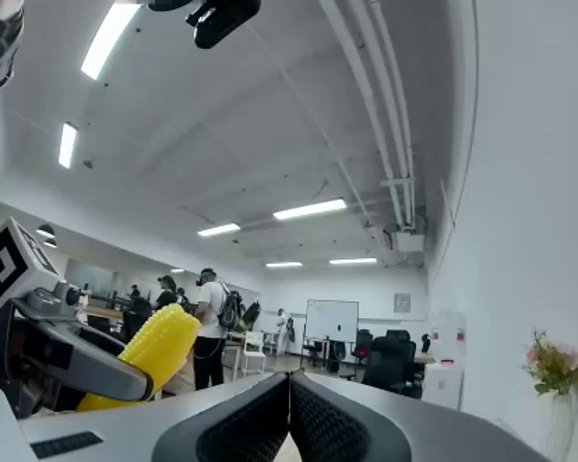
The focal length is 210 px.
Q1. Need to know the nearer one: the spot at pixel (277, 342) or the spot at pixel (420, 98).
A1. the spot at pixel (420, 98)

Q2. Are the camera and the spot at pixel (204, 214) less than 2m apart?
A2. no

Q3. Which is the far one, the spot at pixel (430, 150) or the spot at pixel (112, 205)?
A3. the spot at pixel (112, 205)

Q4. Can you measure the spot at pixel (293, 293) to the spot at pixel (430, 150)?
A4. 4.48m

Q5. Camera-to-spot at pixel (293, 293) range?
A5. 5.46m

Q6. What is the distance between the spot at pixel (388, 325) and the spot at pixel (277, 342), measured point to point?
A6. 3.02m

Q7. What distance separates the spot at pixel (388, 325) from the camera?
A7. 4.84m

